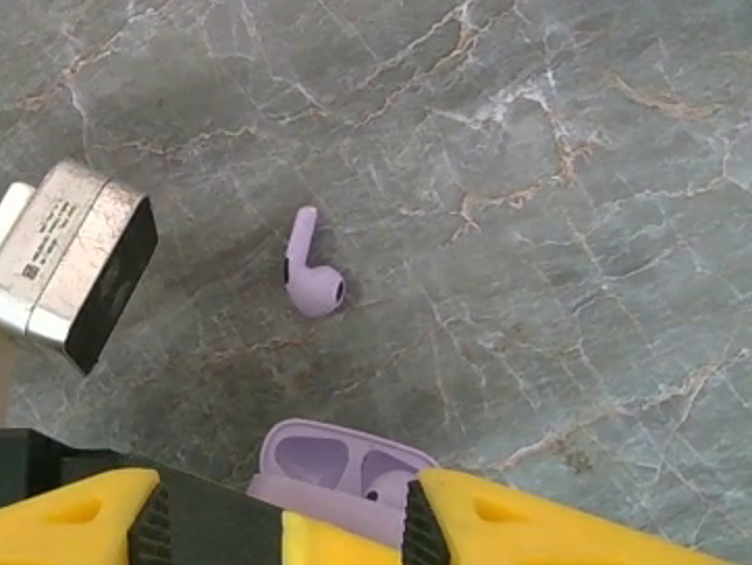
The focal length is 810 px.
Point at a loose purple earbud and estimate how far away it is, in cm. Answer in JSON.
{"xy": [312, 293], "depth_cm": 25.0}
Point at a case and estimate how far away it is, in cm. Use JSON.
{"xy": [343, 466], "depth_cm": 21.6}
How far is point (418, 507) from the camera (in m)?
0.084
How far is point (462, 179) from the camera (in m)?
0.237
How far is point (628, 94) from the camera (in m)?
0.224
